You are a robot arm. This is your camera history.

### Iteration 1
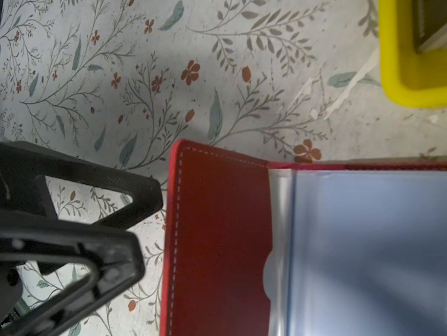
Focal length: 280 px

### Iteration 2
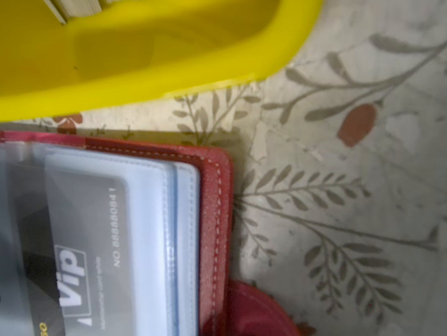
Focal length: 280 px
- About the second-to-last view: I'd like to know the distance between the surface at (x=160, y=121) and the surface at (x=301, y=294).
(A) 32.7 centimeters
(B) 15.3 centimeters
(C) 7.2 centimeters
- B
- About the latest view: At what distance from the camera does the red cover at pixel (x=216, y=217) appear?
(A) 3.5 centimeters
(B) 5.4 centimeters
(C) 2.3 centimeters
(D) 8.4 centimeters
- D
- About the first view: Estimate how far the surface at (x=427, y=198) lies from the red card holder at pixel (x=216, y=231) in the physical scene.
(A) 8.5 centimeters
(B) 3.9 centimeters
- A
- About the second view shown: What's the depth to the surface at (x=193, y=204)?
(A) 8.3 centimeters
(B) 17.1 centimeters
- A
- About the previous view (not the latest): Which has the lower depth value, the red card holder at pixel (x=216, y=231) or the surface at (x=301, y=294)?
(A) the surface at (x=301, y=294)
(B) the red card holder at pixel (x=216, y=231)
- B
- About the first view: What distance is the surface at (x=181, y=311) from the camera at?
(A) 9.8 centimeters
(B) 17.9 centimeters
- A
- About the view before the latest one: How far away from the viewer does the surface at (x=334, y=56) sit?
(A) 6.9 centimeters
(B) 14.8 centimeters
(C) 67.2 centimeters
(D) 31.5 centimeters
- B
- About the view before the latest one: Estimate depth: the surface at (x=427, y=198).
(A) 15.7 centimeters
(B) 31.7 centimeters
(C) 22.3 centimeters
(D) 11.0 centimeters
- D
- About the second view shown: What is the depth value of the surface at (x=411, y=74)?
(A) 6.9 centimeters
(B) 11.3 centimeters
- A
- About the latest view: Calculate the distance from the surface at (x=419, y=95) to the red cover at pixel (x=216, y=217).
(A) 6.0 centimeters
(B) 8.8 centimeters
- A
